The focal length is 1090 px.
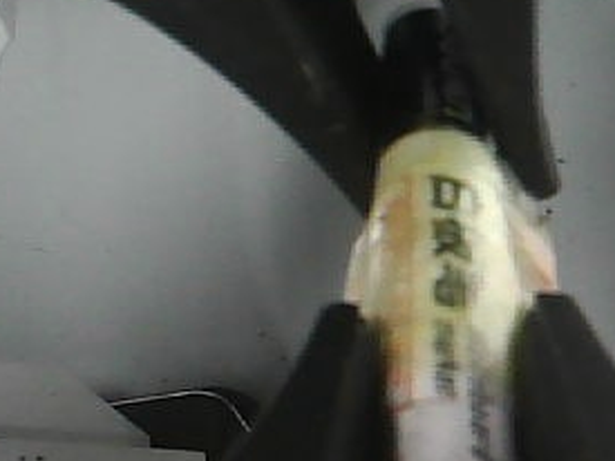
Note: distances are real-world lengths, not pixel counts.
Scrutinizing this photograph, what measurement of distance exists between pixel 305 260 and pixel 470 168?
1062 mm

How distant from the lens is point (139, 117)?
1289 mm

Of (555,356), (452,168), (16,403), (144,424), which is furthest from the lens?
(144,424)

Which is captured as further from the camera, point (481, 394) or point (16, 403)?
point (16, 403)

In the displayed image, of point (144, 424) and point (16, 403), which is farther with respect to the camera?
point (144, 424)

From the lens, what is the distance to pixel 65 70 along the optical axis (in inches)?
52.34

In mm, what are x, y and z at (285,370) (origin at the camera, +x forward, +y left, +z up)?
(1143, 21, -139)

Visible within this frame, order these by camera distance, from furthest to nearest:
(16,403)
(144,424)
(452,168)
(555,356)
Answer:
(144,424) → (16,403) → (452,168) → (555,356)

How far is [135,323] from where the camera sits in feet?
3.908

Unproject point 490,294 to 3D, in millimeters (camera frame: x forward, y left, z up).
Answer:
(111, -18, -6)

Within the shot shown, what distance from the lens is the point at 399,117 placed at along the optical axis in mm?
140

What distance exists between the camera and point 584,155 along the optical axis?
3.872 feet

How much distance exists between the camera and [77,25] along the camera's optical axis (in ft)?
4.430

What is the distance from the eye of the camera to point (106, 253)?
1.229 metres

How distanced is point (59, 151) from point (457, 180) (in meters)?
1.204

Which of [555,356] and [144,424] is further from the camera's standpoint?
[144,424]

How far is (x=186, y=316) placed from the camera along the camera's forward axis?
1.185 metres

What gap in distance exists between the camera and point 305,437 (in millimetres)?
89

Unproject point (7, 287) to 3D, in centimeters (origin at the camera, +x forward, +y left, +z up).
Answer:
(123.6, 31.4, -5.6)

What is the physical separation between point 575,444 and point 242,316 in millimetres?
1096

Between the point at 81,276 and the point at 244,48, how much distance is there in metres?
1.126

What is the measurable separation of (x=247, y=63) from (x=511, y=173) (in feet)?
0.119
